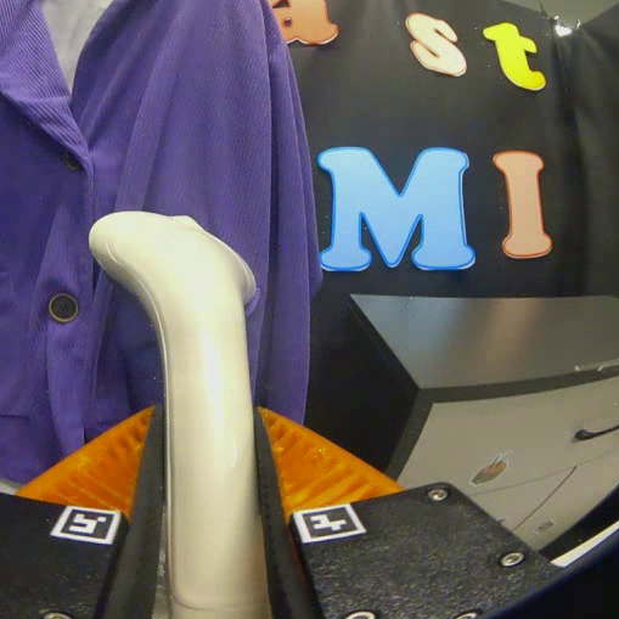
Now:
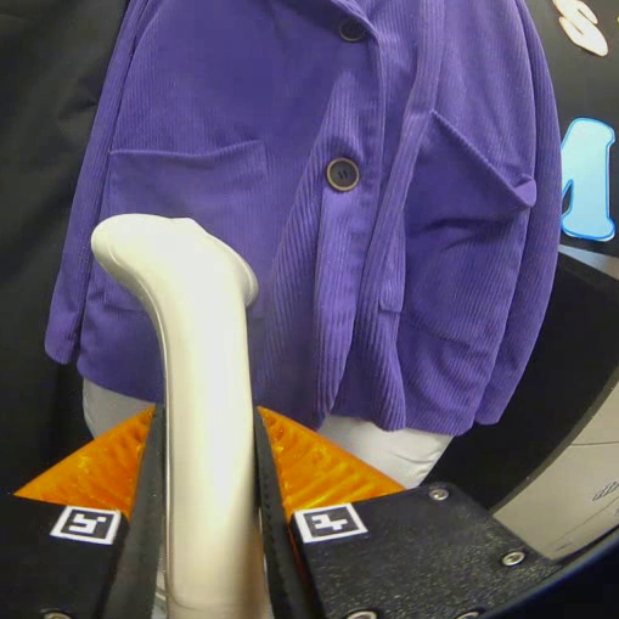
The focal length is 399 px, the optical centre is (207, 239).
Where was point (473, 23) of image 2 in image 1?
[210, 120]
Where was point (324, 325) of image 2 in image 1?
[62, 430]
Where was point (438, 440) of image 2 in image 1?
hidden
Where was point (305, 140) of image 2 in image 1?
[36, 273]
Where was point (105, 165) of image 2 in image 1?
out of view
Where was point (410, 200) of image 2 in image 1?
[122, 324]
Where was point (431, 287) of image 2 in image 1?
hidden
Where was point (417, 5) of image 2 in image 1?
[142, 116]
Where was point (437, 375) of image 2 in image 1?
hidden
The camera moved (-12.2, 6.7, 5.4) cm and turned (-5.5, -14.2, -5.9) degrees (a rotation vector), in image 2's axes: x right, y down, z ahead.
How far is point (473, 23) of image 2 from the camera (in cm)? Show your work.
Same point in image 1: (210, 120)
Lens distortion: too large to triangulate
Depth ≈ 21.0 cm
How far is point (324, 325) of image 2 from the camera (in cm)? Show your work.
Same point in image 1: (62, 430)
Lens distortion: too large to triangulate
Depth ≈ 22.5 cm
